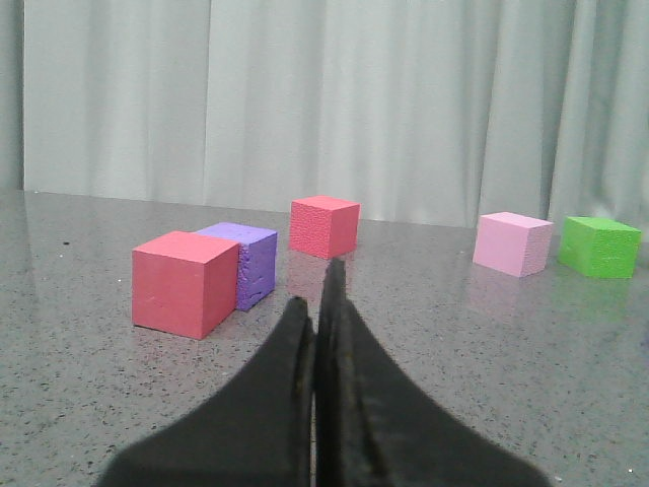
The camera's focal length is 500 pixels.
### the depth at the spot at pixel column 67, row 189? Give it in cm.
Roughly 81.1 centimetres.

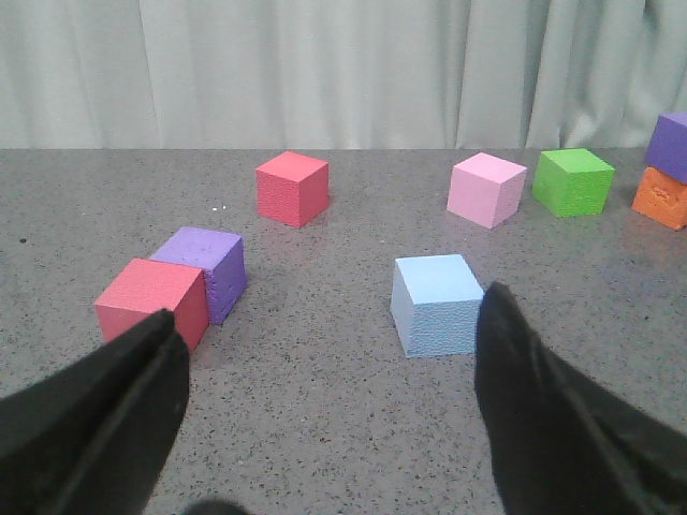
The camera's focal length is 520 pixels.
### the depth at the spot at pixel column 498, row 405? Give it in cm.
Roughly 10.2 centimetres.

